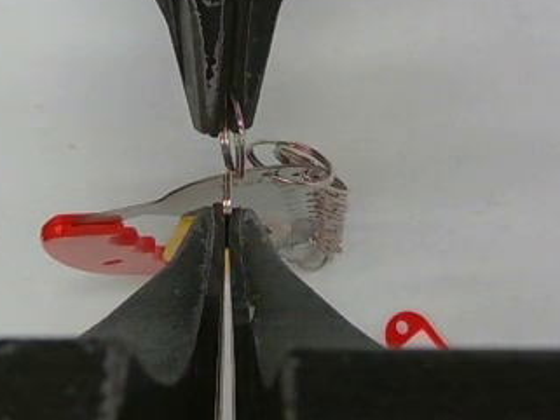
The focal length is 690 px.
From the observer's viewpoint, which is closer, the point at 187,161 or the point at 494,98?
the point at 187,161

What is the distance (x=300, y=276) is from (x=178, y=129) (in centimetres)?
8.5

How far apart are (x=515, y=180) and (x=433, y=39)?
3.26 inches

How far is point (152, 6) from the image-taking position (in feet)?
1.034

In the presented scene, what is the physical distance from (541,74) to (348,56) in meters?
0.110

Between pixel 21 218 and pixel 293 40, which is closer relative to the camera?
pixel 21 218

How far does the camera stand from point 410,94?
342mm

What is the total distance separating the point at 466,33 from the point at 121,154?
0.635 feet

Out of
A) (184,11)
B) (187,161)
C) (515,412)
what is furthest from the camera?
(187,161)

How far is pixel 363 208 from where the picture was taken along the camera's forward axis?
12.59 inches

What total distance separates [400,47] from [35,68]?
0.180m

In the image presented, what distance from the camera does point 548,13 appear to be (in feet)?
1.247

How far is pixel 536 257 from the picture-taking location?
1.113ft

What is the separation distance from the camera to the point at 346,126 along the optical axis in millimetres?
328

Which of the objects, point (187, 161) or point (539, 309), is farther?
point (539, 309)

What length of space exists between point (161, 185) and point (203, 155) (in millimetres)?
23

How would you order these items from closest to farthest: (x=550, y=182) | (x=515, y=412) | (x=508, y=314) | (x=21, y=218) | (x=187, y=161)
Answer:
(x=515, y=412) < (x=21, y=218) < (x=187, y=161) < (x=508, y=314) < (x=550, y=182)

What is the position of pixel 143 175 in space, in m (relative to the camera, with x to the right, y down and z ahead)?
(-0.059, -0.015, 0.295)

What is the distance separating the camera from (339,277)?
0.308m

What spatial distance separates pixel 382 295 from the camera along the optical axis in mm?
312

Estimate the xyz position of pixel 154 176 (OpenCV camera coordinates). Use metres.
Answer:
(-0.055, -0.015, 0.296)

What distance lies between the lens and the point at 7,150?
0.281 meters

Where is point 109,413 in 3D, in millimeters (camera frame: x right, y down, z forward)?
(-8, 10, 34)
